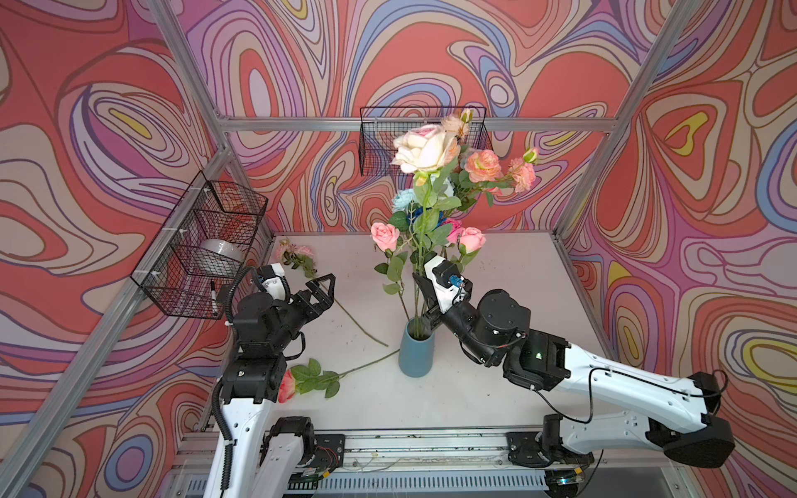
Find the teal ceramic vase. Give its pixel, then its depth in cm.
(415, 360), 89.1 cm
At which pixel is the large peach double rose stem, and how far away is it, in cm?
(483, 171), 66.7 cm
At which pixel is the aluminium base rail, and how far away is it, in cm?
(449, 464), 73.8 cm
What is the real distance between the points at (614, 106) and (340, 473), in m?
1.27
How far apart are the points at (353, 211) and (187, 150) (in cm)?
55.6
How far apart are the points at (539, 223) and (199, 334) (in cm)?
126.8
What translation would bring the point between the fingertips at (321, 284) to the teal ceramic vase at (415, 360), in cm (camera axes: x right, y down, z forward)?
22.7, 23.5, 18.8
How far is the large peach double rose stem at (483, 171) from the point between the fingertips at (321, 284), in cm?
44.5
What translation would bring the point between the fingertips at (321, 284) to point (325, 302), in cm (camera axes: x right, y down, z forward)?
3.4, 2.9, -9.5
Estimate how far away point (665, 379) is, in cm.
42.8
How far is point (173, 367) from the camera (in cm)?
74.3
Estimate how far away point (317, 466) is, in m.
0.72
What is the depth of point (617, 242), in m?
0.95
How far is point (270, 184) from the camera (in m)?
1.10
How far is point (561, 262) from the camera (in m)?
1.17
